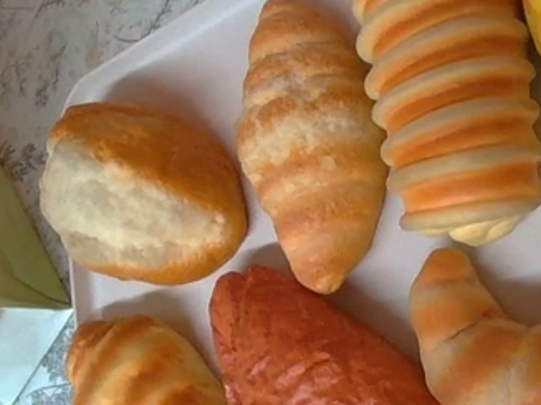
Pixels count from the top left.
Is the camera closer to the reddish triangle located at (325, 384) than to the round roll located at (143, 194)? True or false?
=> true
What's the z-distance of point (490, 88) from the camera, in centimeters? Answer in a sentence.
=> Along the camera's viewing axis, point (490, 88) is 22.8 centimeters out.
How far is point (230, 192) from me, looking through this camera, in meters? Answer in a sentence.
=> The camera sees point (230, 192) at a depth of 0.337 meters.
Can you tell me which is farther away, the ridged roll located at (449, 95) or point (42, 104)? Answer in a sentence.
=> Looking at the ridged roll located at (449, 95) and point (42, 104), the one further back is point (42, 104).
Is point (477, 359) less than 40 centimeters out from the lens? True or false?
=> true
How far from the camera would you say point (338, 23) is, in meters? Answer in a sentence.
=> Point (338, 23) lies at roughly 0.309 meters from the camera.
